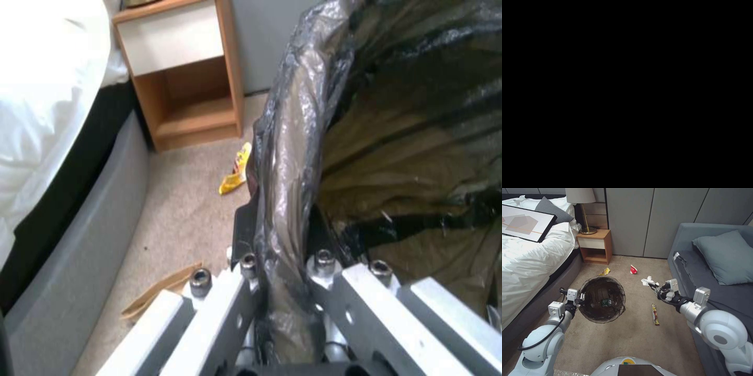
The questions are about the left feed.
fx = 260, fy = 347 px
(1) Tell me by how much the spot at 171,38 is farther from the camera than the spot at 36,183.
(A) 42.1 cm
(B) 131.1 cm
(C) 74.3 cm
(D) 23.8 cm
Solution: A
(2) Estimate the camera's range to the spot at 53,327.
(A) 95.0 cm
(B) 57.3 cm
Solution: B
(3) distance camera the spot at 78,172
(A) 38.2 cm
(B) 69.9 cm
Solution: B
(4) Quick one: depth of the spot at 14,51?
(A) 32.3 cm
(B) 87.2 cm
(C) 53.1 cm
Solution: C
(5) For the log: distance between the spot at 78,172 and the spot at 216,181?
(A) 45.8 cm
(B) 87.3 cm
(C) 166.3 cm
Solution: A
